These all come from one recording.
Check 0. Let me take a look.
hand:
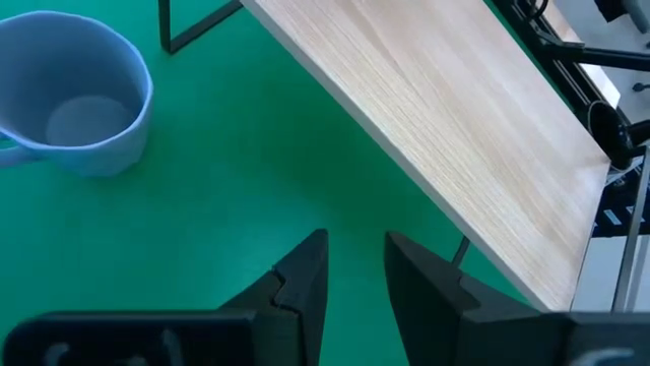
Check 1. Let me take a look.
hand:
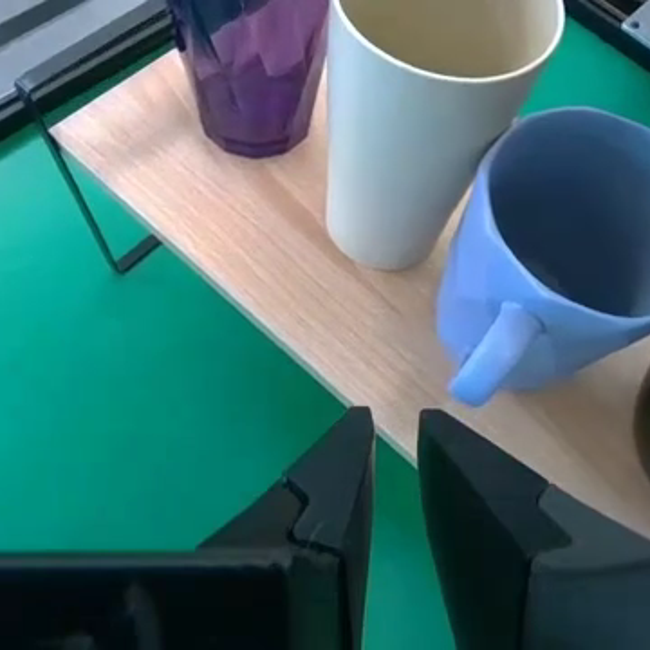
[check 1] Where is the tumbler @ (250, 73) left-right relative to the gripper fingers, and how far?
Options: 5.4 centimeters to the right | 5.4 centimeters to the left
5.4 centimeters to the left
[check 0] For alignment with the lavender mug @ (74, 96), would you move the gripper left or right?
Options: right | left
left
